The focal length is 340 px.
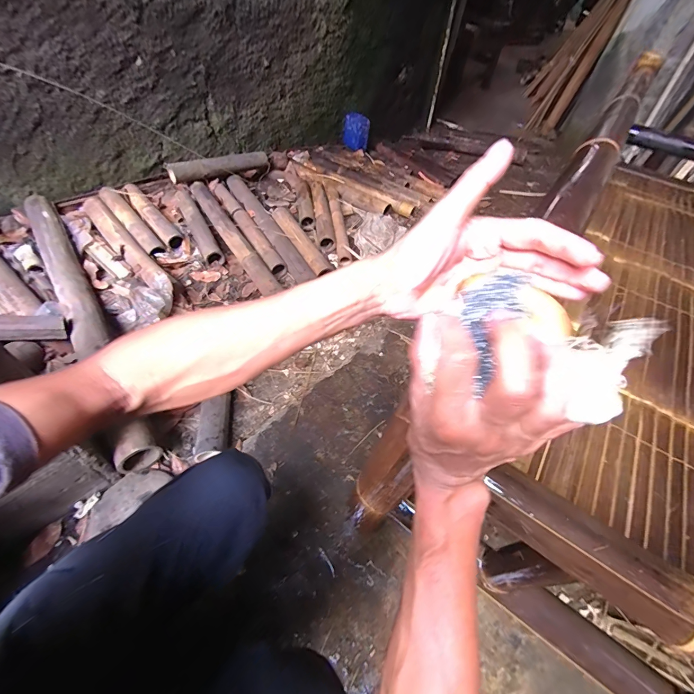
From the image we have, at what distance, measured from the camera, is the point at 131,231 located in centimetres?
126.7

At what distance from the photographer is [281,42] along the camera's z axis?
1.46 metres

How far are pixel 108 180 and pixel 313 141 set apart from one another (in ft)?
3.55

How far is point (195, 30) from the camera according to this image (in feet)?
4.16

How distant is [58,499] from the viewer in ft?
2.13

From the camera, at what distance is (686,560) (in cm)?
45.2

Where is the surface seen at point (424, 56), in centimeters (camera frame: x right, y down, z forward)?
(46.0, -172.0, 199.0)

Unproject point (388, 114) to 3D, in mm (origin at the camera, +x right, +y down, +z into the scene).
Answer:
(267, -1493, 2152)

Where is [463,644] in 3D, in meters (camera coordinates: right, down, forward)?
(0.080, 0.205, 0.231)

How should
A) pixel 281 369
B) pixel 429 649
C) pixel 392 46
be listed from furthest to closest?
pixel 392 46 → pixel 281 369 → pixel 429 649

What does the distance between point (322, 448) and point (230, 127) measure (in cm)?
156.1

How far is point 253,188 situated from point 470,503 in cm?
181.5

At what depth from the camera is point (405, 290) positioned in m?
0.25

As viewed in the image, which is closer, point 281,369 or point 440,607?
point 440,607

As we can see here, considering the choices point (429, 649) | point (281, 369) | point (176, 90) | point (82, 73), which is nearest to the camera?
point (429, 649)

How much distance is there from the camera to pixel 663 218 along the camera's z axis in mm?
1087

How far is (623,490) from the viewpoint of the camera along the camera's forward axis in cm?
51.2

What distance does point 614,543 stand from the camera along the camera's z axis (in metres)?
0.33

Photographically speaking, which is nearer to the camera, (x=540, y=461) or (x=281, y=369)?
(x=540, y=461)

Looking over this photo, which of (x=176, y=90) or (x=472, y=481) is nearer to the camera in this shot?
(x=472, y=481)

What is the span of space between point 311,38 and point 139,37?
2.415 ft

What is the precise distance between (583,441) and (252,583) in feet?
2.16

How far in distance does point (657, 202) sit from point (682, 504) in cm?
112.9
